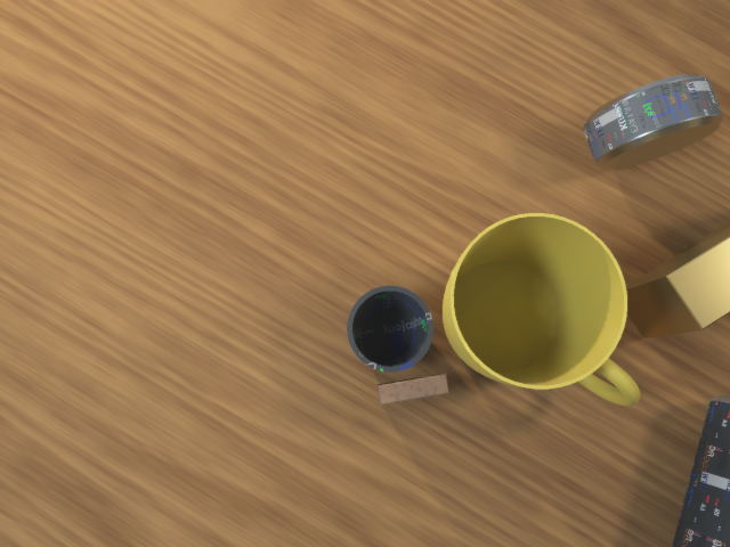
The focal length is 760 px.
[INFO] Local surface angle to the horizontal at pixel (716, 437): 71 deg
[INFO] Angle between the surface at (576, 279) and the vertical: 4 deg
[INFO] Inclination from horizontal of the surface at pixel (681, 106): 3 deg
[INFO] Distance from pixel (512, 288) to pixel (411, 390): 12.1 cm
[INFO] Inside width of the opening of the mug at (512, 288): 9.5 cm
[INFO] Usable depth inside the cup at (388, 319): 6.0 cm
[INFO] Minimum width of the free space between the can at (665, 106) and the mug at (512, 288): 7.3 cm
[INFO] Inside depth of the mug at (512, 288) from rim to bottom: 11.7 cm
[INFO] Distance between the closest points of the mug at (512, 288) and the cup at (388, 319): 0.7 cm
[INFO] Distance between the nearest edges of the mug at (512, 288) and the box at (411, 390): 1.4 cm
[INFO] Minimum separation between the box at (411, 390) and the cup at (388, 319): 0.7 cm
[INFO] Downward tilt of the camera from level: 82 deg
